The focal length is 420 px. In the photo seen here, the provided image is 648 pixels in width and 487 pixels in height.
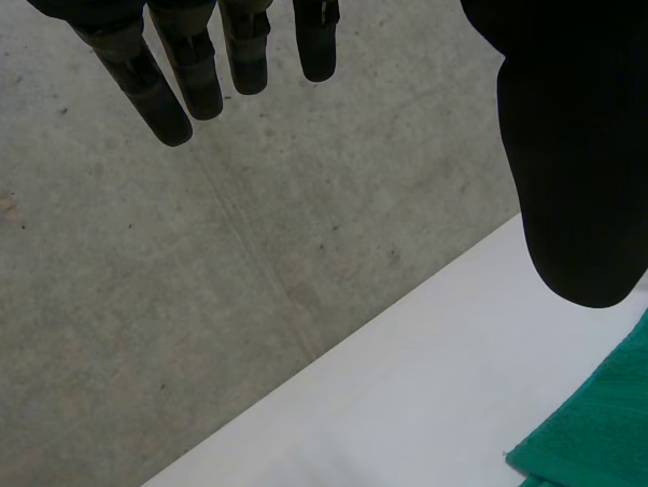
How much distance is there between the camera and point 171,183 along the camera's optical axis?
1.987ft

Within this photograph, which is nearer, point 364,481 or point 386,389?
point 364,481

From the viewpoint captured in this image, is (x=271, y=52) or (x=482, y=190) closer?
(x=271, y=52)

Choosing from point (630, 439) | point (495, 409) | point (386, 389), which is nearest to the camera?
point (630, 439)

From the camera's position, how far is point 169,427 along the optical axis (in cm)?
59.5

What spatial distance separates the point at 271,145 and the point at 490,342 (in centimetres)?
42.3

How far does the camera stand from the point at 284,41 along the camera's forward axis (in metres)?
0.676

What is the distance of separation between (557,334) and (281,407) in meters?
0.360

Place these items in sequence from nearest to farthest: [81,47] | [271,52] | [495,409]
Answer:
[495,409] → [81,47] → [271,52]

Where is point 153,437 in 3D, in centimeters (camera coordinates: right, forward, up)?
(-23.7, 58.7, -27.0)

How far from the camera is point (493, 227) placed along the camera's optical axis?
83.4cm

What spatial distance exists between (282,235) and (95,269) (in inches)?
10.44

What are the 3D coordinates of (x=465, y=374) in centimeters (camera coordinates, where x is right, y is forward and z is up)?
(14.8, 43.8, -13.7)

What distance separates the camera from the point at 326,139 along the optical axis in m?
0.700

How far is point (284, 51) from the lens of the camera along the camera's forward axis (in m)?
0.676

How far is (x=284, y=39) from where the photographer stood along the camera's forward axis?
676 millimetres

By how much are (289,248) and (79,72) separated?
1.231 feet

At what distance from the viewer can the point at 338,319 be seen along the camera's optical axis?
0.699 metres

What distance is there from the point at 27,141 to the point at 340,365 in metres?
0.510

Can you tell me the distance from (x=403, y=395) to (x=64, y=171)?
1.670 feet

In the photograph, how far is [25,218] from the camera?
1.761ft

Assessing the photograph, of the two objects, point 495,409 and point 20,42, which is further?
point 20,42

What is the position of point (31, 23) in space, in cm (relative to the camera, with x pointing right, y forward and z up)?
(-37.5, 54.3, 28.3)
